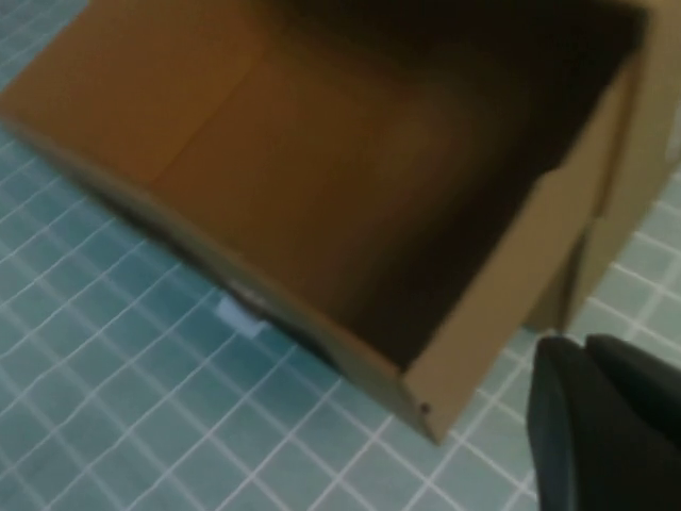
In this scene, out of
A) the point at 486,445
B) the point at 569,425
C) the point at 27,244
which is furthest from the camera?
the point at 27,244

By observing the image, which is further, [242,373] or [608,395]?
[242,373]

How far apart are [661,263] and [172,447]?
40.9 centimetres

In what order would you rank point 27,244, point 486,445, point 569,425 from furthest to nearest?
point 27,244
point 486,445
point 569,425

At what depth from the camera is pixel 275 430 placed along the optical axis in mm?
477

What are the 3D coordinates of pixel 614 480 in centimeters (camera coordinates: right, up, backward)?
(2.8, -2.2, -6.4)

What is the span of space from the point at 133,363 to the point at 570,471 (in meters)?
0.498

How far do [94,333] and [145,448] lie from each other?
120 mm

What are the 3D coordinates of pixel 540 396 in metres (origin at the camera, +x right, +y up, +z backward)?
(0.035, -0.023, -0.110)

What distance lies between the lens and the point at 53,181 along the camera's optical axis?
66.9cm

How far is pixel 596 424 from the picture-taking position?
7.9 centimetres

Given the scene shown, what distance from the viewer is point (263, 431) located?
0.478 metres

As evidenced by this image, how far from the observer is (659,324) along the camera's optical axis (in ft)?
1.612

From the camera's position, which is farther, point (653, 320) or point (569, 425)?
point (653, 320)

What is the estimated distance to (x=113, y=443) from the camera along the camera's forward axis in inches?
19.17

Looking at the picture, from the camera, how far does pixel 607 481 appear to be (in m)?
0.064

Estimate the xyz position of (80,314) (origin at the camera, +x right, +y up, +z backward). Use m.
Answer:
(-0.219, -0.045, -0.562)

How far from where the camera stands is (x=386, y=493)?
438 millimetres

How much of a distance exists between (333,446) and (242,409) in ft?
0.256

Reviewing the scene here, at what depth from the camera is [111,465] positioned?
0.476 m

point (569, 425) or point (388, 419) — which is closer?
point (569, 425)

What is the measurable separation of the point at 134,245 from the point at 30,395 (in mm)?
159

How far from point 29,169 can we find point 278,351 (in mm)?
365
